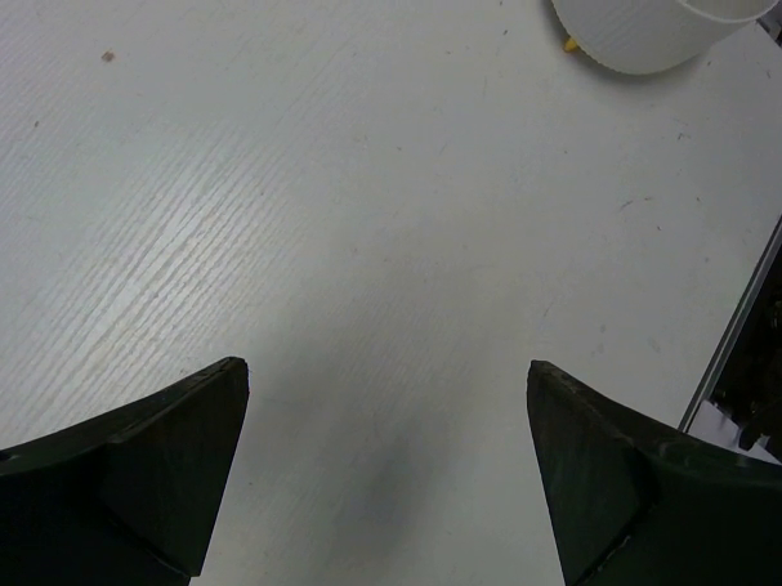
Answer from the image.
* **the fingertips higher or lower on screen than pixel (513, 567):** higher
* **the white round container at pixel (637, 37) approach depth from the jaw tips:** 0.281 m
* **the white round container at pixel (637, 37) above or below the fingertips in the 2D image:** above
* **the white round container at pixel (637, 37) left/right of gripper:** right
